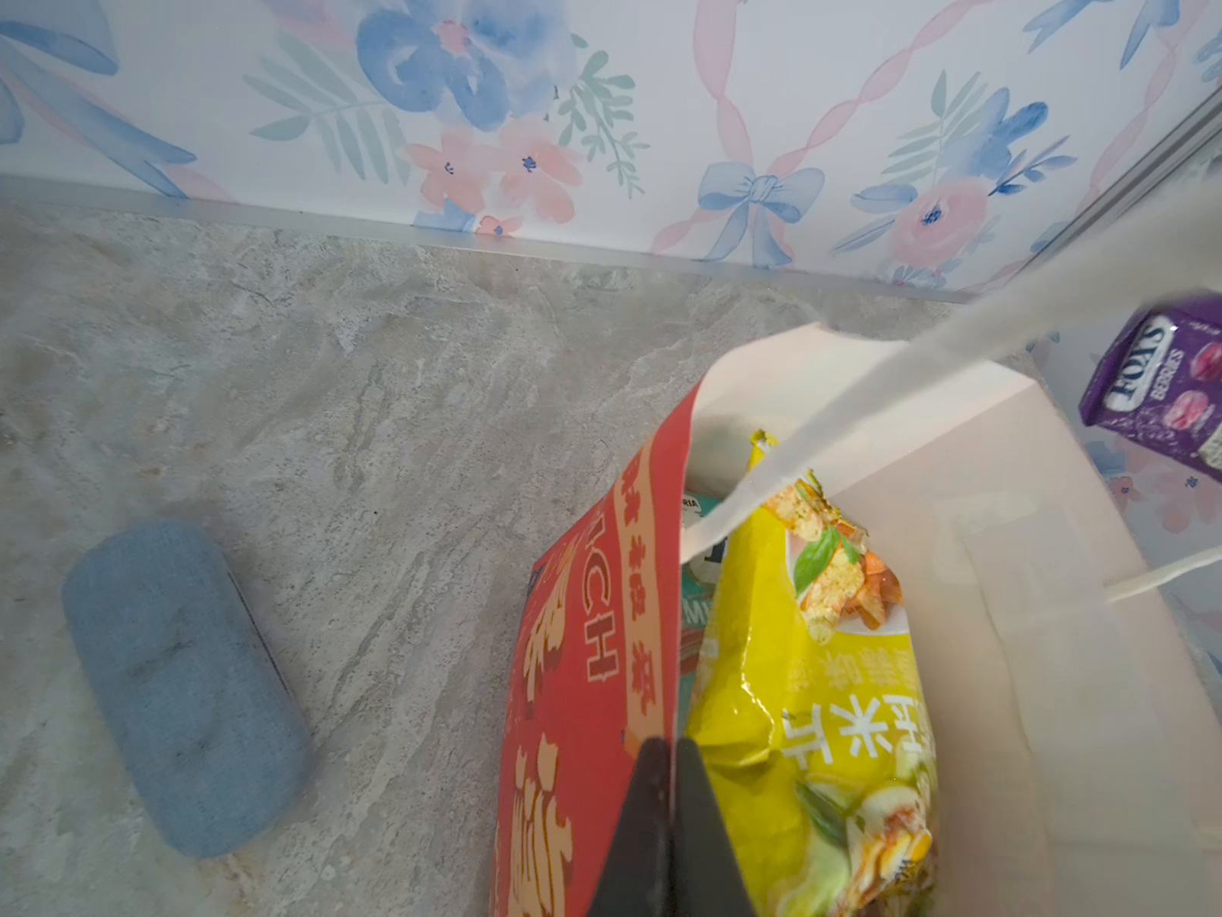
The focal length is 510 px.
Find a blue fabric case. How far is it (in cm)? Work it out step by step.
Location: (202, 714)
Edge pixels: (115, 535), (258, 833)
Span in the image = √((258 − 115)² + (833 − 535)²) = 331 px
Physical span ≈ 15.8 cm
Depth = focal length × physical span ÷ span in the image = 510 × 15.8 ÷ 331 = 24.3 cm
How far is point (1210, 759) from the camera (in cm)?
16.5
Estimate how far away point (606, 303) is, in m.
0.49
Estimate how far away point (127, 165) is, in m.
0.38
